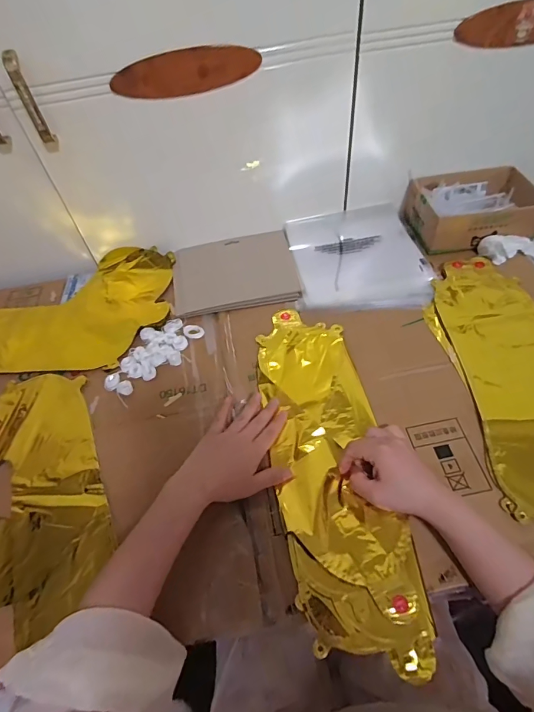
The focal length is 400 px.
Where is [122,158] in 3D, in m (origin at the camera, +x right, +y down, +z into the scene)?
(-0.220, -0.302, 0.613)

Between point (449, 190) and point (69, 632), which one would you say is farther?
point (449, 190)

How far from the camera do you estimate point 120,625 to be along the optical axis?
12.50 inches

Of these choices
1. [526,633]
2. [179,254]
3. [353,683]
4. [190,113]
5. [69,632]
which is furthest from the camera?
[179,254]

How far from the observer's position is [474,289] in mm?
622

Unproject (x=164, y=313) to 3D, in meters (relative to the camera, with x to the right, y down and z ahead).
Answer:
(-0.161, -0.066, 0.628)

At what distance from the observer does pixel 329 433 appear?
19.54 inches

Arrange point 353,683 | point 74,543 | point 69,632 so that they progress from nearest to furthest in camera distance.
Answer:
point 69,632 < point 74,543 < point 353,683

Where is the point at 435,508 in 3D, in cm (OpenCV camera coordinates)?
(16.8, 15.3, 40.0)

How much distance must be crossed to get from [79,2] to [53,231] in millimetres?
329

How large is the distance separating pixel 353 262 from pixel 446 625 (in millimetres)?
632

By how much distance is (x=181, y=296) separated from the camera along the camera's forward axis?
0.656 meters

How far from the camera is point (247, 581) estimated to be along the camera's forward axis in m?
0.416

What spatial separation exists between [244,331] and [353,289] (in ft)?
1.175

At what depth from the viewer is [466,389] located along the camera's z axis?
521 mm

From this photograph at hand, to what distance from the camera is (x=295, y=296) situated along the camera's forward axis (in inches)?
25.51

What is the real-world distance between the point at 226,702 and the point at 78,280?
2.188 feet

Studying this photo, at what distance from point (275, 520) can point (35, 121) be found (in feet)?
1.911

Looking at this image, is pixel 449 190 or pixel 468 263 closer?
pixel 468 263

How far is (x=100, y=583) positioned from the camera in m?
0.339

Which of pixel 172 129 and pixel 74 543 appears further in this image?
pixel 172 129

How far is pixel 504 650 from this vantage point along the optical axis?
356 millimetres

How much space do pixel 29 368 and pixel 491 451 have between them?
0.640 metres
